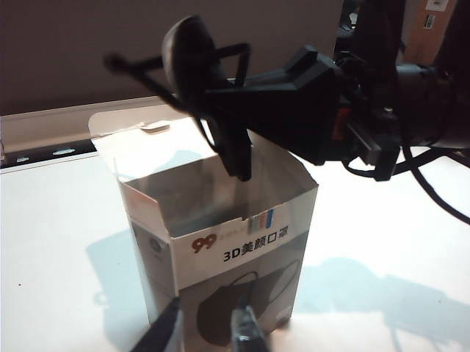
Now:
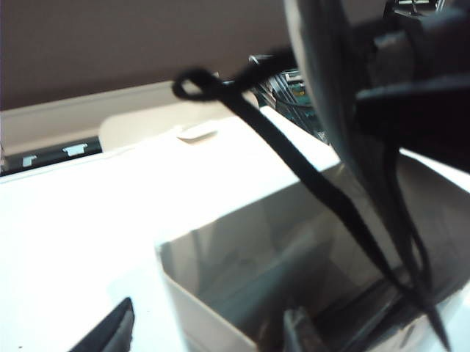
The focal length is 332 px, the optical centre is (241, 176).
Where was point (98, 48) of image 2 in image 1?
[89, 67]
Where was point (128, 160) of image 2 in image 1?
[107, 141]
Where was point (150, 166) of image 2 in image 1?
[121, 145]
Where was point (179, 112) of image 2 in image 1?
[144, 113]
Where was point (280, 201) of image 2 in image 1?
[202, 167]
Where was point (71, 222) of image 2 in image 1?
[60, 203]
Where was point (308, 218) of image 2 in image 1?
[225, 183]
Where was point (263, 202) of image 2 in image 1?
[190, 166]
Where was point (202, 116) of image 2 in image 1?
[160, 116]
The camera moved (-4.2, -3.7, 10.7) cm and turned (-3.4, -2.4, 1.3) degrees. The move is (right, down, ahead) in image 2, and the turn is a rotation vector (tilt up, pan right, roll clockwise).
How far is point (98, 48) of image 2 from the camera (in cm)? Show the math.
In image 1: (89, 67)
Lens distortion: small
Without the rotation = (89, 67) rotated by (3.4, 2.4, -1.3) degrees = (100, 50)
Disparity in x = 100 − 98 = 2 px, too small to triangulate
Depth ≈ 53.5 cm
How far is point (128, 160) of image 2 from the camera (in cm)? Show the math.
In image 1: (107, 141)
Lens distortion: small
Without the rotation = (107, 141) rotated by (3.4, 2.4, -1.3) degrees = (121, 125)
Disparity in y = 125 − 160 = -35 px
Pixels from centre = 125 − 176 = -51 px
Depth = (focal length × move down − pixels from centre × move ahead) / disparity = (332 × (-3.7) − (-51) × 10.7) / (-35) = (-1228.4 − (-545.7)) / (-35) = -682.7 / (-35) = 19.5 cm
